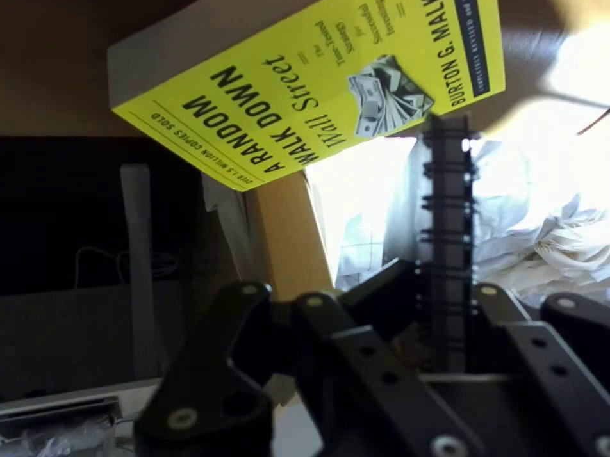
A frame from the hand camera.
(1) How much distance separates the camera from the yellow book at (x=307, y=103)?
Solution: 28.3cm
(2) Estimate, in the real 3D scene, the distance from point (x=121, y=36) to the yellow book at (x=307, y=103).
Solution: 11.2cm
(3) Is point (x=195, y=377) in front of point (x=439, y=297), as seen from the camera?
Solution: yes
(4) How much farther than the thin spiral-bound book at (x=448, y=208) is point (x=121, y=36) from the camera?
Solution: 15.7cm
